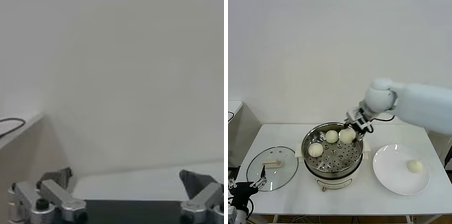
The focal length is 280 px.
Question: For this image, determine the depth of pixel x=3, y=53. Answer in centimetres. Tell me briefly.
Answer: Pixel x=3, y=53 lies at roughly 77.0cm from the camera.

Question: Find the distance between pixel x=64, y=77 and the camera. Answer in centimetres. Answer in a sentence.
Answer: From where the picture was taken, pixel x=64, y=77 is about 74.9cm away.

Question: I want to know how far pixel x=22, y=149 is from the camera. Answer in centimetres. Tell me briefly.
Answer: The depth at pixel x=22, y=149 is 82.2cm.

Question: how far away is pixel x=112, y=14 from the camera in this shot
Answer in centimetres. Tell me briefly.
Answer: The distance from the camera to pixel x=112, y=14 is 68.9cm.

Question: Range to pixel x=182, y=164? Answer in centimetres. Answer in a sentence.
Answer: As far as I can tell, pixel x=182, y=164 is 73.0cm from the camera.

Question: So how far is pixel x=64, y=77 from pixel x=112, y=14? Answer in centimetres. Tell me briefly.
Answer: The real-world distance between pixel x=64, y=77 and pixel x=112, y=14 is approximately 20.7cm.

